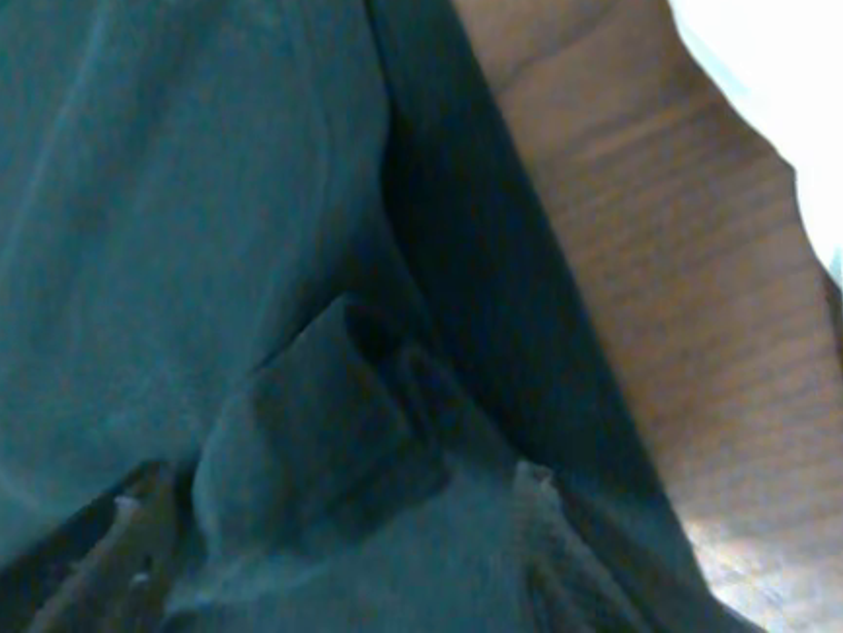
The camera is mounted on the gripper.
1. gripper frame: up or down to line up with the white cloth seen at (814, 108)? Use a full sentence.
In the end effector's frame, pointing straight at the white cloth seen at (814, 108) requires the gripper to move up.
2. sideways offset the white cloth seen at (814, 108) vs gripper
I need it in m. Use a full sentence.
The left/right displacement of the white cloth seen at (814, 108) relative to the tool tip is 0.07 m to the right.
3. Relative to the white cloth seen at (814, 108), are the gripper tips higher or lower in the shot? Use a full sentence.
In the shot, the gripper tips appear lower than the white cloth seen at (814, 108).
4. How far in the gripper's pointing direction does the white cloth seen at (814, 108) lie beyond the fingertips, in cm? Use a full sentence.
The approach-axis offset between the TCP and the white cloth seen at (814, 108) is 3 cm.
